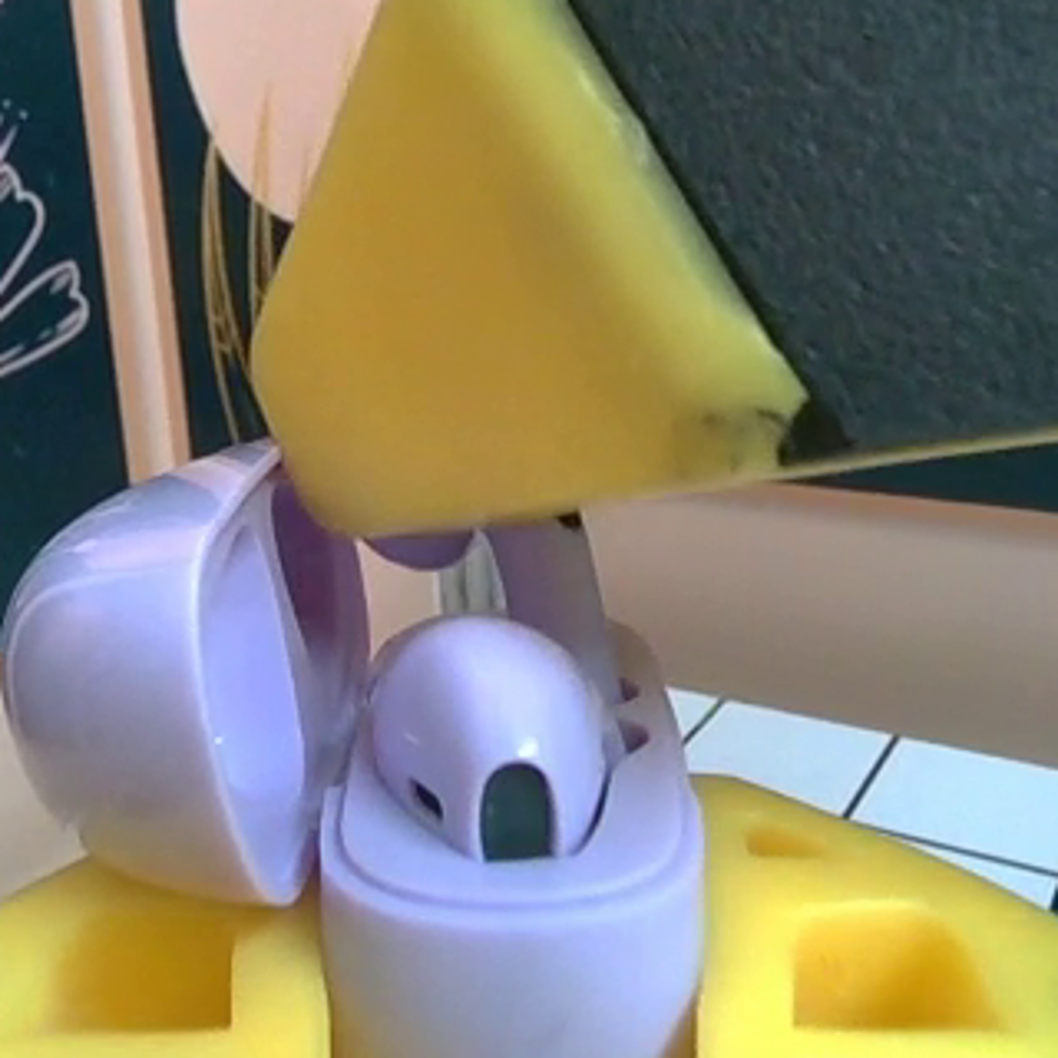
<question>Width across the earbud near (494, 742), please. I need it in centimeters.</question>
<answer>The earbud near (494, 742) is roughly 1.3 cm across.</answer>
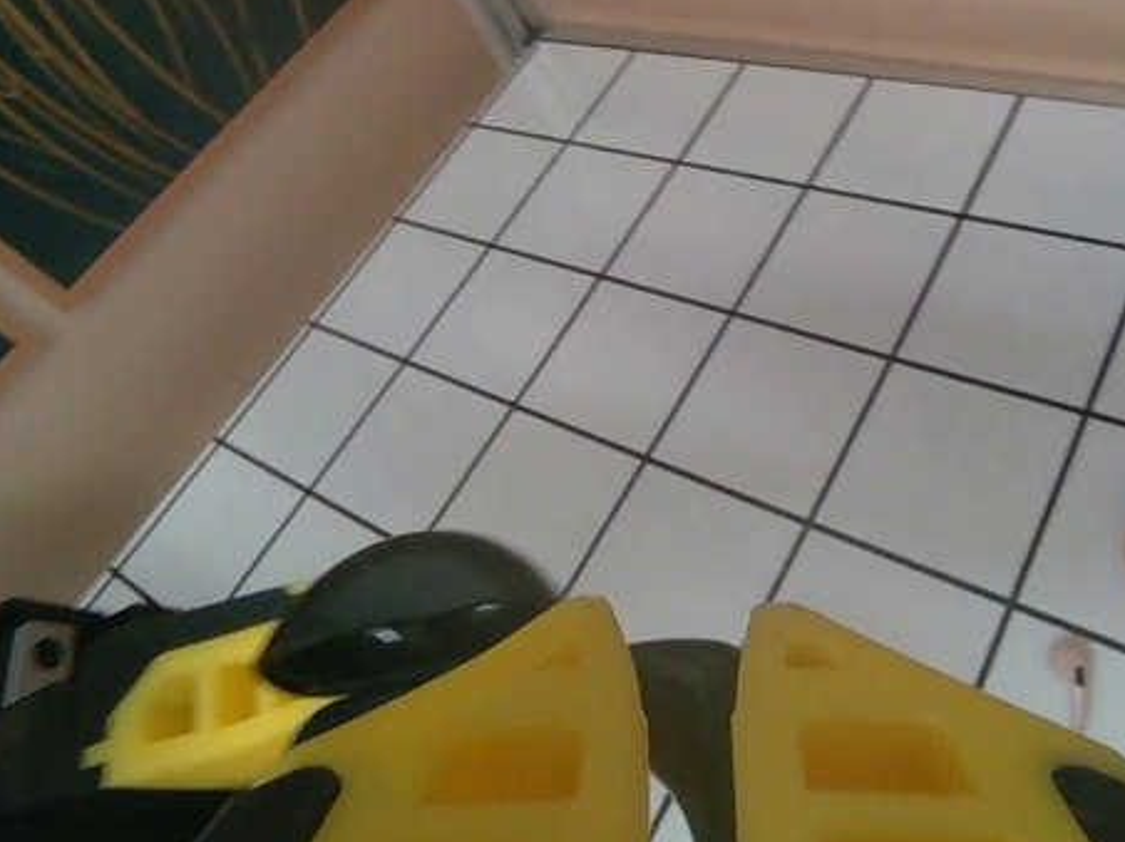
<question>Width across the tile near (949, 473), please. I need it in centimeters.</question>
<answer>The tile near (949, 473) is roughly 9.2 cm across.</answer>
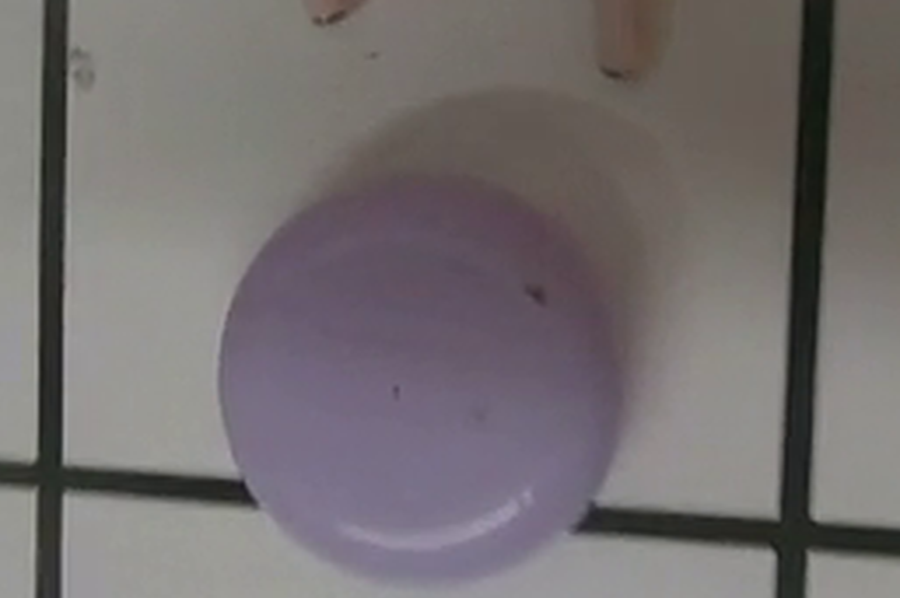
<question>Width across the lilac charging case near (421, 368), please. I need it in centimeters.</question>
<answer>The lilac charging case near (421, 368) is roughly 4.7 cm across.</answer>
